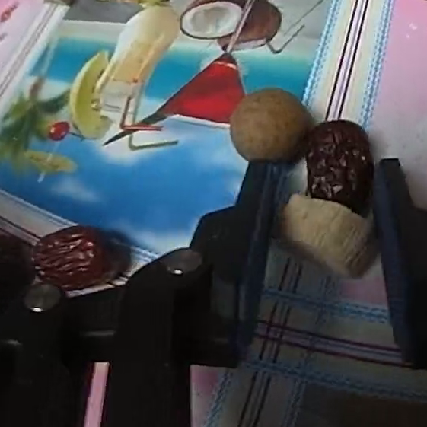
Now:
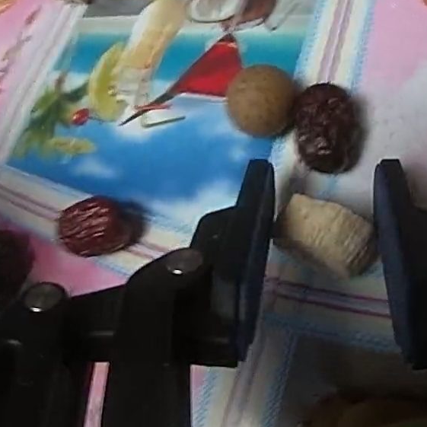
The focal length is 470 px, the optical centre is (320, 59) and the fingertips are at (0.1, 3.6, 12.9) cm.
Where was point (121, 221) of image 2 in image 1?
[108, 254]
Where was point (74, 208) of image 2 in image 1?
[54, 237]
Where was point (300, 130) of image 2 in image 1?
[314, 169]
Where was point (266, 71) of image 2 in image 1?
[279, 94]
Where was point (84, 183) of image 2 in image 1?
[63, 206]
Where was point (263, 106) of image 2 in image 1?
[271, 132]
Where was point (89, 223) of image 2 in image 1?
[72, 256]
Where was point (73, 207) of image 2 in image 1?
[53, 236]
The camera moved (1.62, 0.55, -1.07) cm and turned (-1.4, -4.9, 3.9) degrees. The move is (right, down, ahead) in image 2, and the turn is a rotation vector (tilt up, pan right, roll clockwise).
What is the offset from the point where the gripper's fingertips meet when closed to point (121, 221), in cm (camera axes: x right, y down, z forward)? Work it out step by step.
In image 1: (108, 254)
Lens distortion: significant, but it mostly cancels in the depth
Without the rotation = (108, 254) rotated by (1.4, 4.9, -3.9) degrees = (169, 247)
Disparity in x = 169 − 121 = 48 px
Pixels from centre = 169 − 320 = -151 px
Depth = (focal length × move right − pixels from centre × move ahead) / disparity = (470 × 1.62 − (-151) × (-1.07)) / 48 = (761.4 − 161.57) / 48 = 599.83 / 48 = 12.5 cm
Right of the camera ≈ -5.9 cm
Down from the camera ≈ 4.8 cm
Offset = (right, down, depth) − fingertips = (-5.9, 4.8, 12.5) − (0.1, 3.6, 12.9) = (-6.0, 1.2, -0.4) cm
Would the fingertips close on that exact spot? no
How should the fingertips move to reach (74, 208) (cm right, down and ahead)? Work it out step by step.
In image 1: (54, 237)
Lens distortion: significant, but it mostly cancels in the depth
Without the rotation = (54, 237) rotated by (1.4, 4.9, -3.9) degrees = (118, 232)
Disparity in x = 118 − 74 = 44 px
Pixels from centre = 118 − 320 = -202 px
Depth = (focal length × move right − pixels from centre × move ahead) / disparity = (470 × 1.62 − (-202) × (-1.07)) / 44 = (761.4 − 216.14) / 44 = 545.26 / 44 = 12.4 cm
Right of the camera ≈ -7.5 cm
Down from the camera ≈ 4.5 cm
Offset = (right, down, depth) − fingertips = (-7.5, 4.5, 12.4) − (0.1, 3.6, 12.9) = (-7.6, 0.9, -0.5) cm
Would the fingertips close on that exact spot? no
